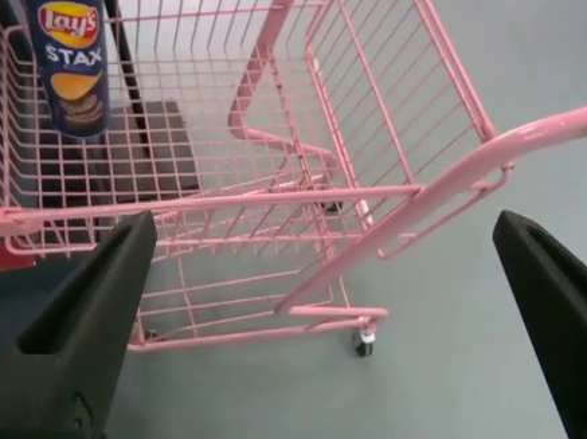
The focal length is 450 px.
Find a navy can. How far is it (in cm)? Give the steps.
Position in the image: (67, 32)
Opposite edges: (39, 69), (105, 65)
Size in pixels = √((105 - 39)² + (69 - 65)²) = 66 px
True size ≈ 6.3 cm
Depth = focal length × true size / size in pixels = 450 × 6.3 / 66 = 43.0 cm
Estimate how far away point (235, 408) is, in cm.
103.1
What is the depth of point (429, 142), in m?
1.45
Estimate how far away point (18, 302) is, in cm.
92.4
